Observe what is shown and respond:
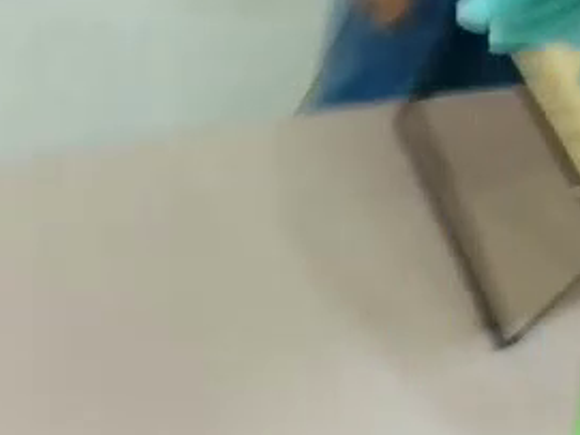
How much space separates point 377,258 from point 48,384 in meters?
0.27

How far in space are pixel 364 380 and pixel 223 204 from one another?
0.17m

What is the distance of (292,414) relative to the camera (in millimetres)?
499

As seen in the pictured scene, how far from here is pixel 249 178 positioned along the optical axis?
59.6 centimetres

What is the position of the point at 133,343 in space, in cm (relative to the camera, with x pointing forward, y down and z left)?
(48.7, 8.1, 10.1)

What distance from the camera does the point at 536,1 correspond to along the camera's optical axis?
144mm

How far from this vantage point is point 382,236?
0.61 m

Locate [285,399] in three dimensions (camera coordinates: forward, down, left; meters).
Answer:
(0.503, 0.121, 0.003)

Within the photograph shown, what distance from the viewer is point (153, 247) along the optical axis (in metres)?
0.53

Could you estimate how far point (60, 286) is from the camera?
49.2 cm

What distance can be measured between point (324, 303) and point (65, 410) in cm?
20.3

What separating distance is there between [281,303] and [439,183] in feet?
0.67

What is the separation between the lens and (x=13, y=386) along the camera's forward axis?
443 mm

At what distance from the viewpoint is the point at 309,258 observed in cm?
57.4

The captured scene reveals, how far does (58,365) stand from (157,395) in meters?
0.07

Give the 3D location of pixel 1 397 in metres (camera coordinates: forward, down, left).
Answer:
(0.436, 0.107, 0.175)

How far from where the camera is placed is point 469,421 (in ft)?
1.79

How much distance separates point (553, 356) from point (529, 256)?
3.83 inches
